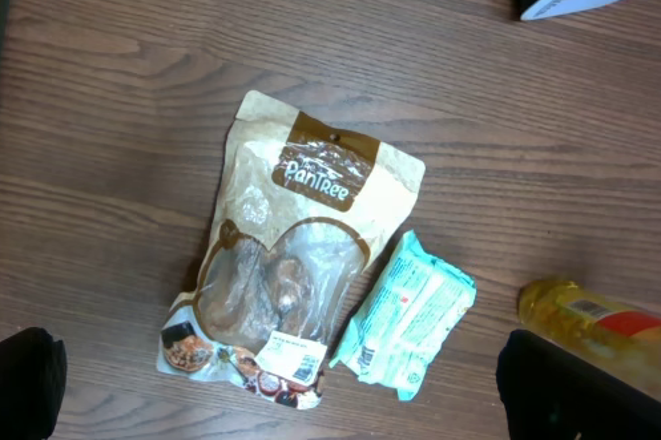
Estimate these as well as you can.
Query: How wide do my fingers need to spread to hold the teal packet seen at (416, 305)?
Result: Roughly 2.8 inches.
